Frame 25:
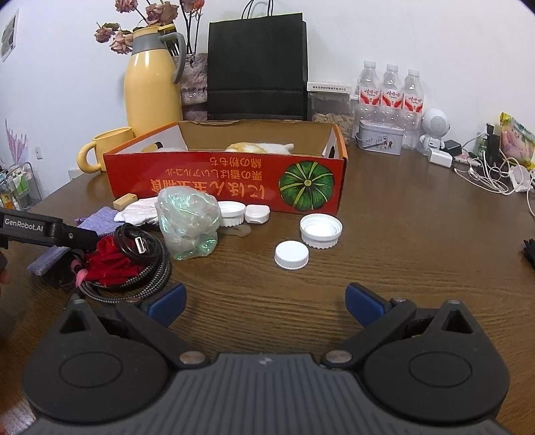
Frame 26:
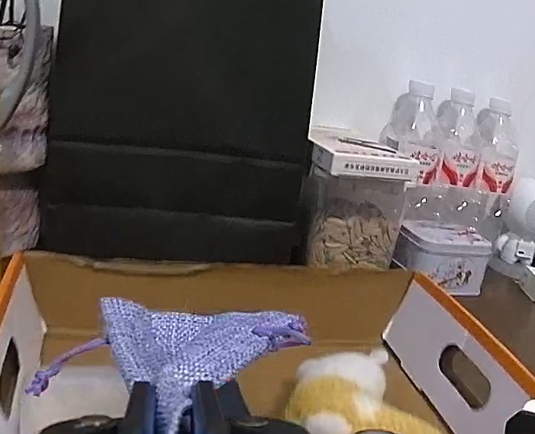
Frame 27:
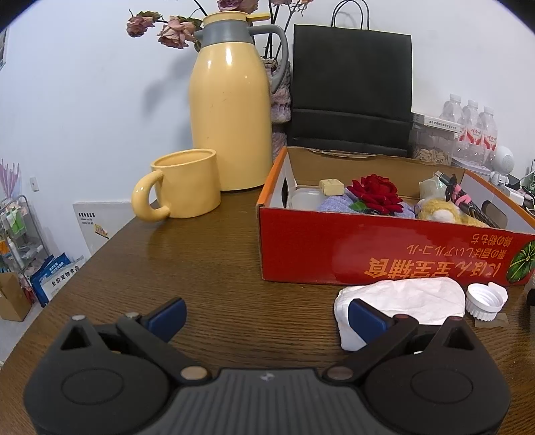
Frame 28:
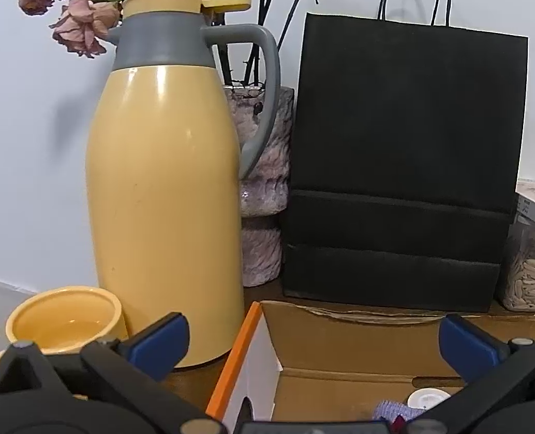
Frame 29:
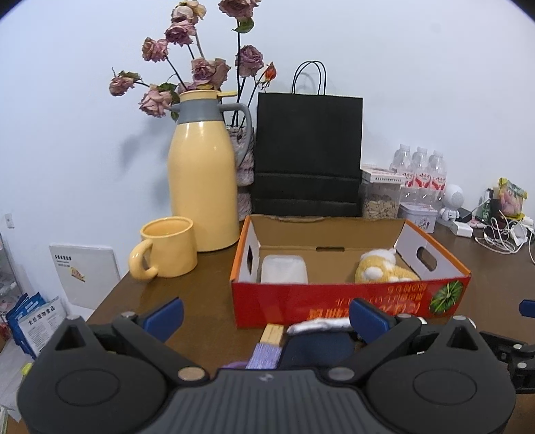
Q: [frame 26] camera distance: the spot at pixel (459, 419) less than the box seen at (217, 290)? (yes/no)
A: yes
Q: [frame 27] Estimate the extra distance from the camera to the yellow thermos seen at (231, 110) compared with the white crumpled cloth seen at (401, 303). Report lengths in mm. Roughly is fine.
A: Around 170 millimetres, I think.
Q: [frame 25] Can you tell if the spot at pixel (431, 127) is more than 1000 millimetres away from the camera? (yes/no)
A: no
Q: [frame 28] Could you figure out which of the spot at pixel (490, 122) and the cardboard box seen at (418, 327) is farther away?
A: I think the spot at pixel (490, 122).
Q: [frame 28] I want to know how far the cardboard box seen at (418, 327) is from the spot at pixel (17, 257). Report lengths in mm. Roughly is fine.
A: It's about 807 millimetres.
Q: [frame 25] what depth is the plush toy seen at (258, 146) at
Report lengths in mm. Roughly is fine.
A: 334 millimetres or so.
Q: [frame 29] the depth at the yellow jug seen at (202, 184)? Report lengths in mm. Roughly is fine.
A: Maybe 453 millimetres.
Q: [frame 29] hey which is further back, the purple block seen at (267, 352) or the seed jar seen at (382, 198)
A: The seed jar is the more distant one.
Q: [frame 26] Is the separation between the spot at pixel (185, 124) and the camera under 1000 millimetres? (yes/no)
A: yes
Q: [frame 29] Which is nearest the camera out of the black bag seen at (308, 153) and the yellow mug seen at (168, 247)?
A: The yellow mug is in front.
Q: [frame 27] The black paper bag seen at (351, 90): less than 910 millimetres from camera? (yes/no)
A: yes
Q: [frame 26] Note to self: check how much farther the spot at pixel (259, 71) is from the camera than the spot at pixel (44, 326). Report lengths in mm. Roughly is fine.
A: 130 millimetres farther.
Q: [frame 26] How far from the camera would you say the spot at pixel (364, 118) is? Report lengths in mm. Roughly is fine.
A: It's 698 millimetres away.
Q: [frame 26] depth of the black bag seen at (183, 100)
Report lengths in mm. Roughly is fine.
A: 538 millimetres from the camera.
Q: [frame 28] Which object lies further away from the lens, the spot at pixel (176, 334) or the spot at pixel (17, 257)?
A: Farther: the spot at pixel (17, 257)
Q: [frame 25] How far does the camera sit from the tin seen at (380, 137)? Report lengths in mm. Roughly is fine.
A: That's 513 millimetres.
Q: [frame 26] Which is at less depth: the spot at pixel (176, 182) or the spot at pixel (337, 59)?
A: Pretty sure it's the spot at pixel (176, 182).
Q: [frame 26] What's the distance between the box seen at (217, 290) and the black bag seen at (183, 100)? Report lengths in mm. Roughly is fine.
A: approx 202 millimetres
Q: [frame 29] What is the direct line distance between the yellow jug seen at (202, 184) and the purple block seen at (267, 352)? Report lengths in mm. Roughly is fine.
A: Close to 316 millimetres.
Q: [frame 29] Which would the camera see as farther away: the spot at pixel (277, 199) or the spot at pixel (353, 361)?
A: That would be the spot at pixel (277, 199).
